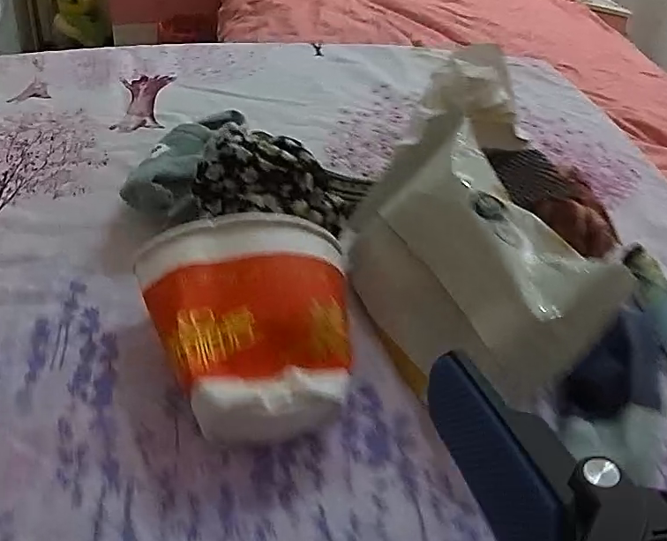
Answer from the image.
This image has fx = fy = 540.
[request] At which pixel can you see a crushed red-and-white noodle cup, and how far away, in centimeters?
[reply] x=255, y=327, 20 centimeters
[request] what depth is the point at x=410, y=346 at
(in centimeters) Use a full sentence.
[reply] The point at x=410, y=346 is at a depth of 23 centimeters.
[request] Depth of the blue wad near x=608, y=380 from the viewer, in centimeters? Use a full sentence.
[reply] The blue wad near x=608, y=380 has a depth from the camera of 20 centimeters.
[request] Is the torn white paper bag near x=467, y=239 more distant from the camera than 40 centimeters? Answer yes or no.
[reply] no
